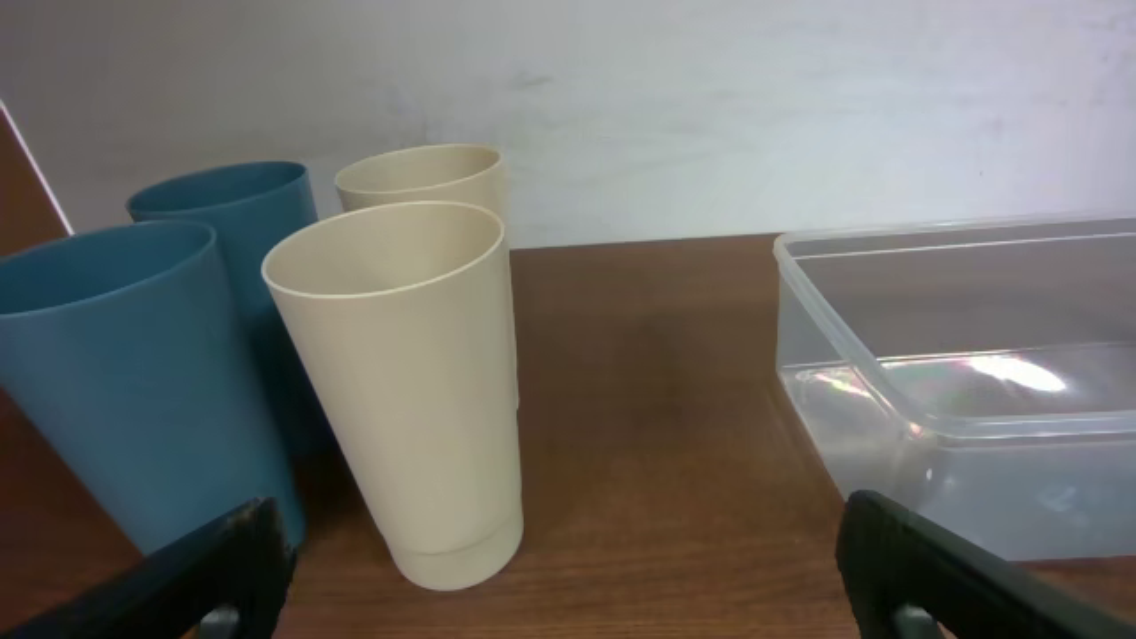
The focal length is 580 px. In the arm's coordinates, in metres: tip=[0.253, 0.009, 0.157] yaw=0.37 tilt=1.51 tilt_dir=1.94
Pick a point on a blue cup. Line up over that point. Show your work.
Blue cup: pixel (128, 373)
Where the gripper would land: below the image
Offset right in the image ≈ -0.165 m
Offset up in the image ≈ 0.107 m
Image right, in the arm's axes = (cos(yaw), sin(yaw)) = (cos(0.37), sin(0.37)) = (0.932, 0.362)
Image up, in the arm's axes = (-sin(yaw), cos(yaw)) = (-0.362, 0.932)
Move = offset right × image right + offset up × image up = -0.165 × (0.932, 0.362) + 0.107 × (-0.362, 0.932) = (-0.193, 0.040) m
Goal = tip + move = (0.253, 0.009) + (-0.193, 0.040) = (0.060, 0.049) m
Length of the move = √((-0.193)² + 0.040²) = 0.197 m
Lined up before moving (within 0.02 m)? 0.197 ≥ 0.02, so no
